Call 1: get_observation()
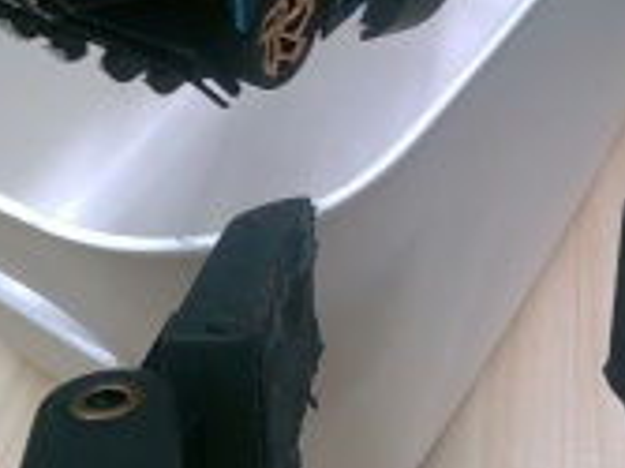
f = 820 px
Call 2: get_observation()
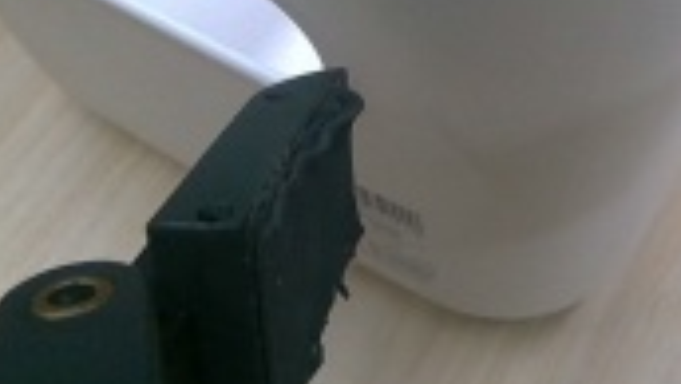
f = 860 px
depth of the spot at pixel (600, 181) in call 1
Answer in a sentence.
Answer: The photo places the spot at pixel (600, 181) in call 1 at a depth of 11 inches.
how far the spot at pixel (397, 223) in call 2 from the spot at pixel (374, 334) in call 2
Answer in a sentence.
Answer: From the spot at pixel (397, 223) in call 2 to the spot at pixel (374, 334) in call 2 it is 2 inches.
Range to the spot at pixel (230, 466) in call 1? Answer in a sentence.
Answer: Relative to the camera, the spot at pixel (230, 466) in call 1 sits at a depth of 3 inches.
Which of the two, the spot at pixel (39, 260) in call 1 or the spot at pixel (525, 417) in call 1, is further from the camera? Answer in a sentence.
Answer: Given the spot at pixel (39, 260) in call 1 and the spot at pixel (525, 417) in call 1, the farther one from the lens is the spot at pixel (525, 417) in call 1.
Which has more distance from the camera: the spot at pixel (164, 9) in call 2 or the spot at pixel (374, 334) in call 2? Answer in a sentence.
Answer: Comparing the spot at pixel (164, 9) in call 2 and the spot at pixel (374, 334) in call 2, the more distant object is the spot at pixel (164, 9) in call 2.
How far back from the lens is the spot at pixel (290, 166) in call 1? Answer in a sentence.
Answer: From the lens, the spot at pixel (290, 166) in call 1 is about 12 inches away.
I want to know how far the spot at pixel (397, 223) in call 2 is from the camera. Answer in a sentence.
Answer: The range from the camera to the spot at pixel (397, 223) in call 2 is 7 inches.
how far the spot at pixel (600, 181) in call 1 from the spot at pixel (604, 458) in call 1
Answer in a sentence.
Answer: The vector from the spot at pixel (600, 181) in call 1 to the spot at pixel (604, 458) in call 1 has a length of 4 inches.
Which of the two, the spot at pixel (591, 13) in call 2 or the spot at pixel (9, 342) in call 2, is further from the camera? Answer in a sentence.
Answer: Of the spot at pixel (591, 13) in call 2 and the spot at pixel (9, 342) in call 2, the one with the larger depth is the spot at pixel (591, 13) in call 2.
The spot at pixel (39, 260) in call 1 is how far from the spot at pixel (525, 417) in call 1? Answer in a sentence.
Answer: The spot at pixel (525, 417) in call 1 and the spot at pixel (39, 260) in call 1 are 7 inches apart.
